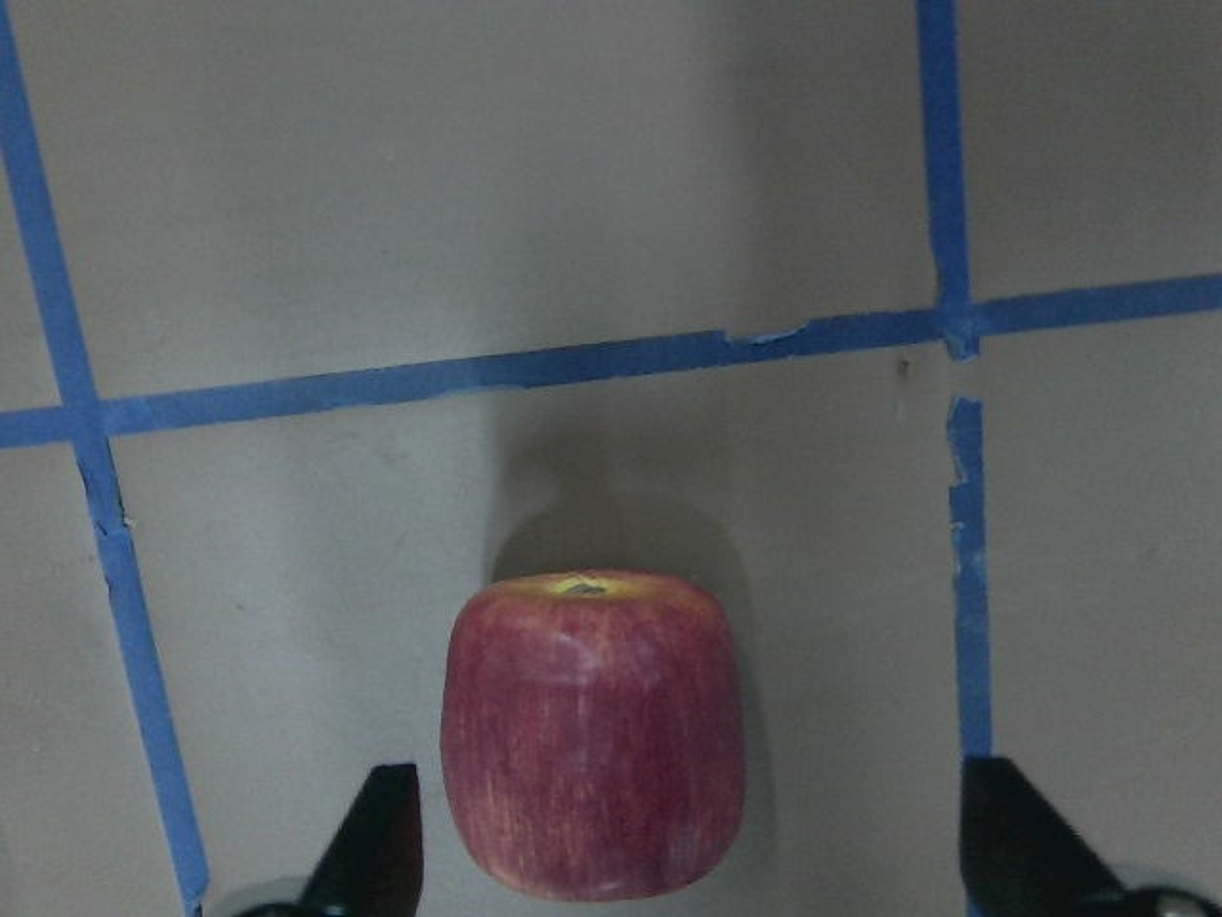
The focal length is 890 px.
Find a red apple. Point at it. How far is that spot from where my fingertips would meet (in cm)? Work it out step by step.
Where the fingertips would meet: pixel (684, 779), depth ≈ 16.0 cm
Red apple: pixel (592, 715), depth ≈ 18.0 cm
Forward = object depth − fingertip depth = 18.0 − 16.0 = 2.0 cm
Right of the fingertips ≈ -1.7 cm
Down from the fingertips ≈ -0.6 cm
Total distance = √(forward² + right² + down²) = √(2.0² + (-1.7)² + (-0.6)²) = 2.7 cm
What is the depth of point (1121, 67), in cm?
21.0
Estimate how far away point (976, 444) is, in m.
0.23
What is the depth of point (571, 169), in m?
0.21
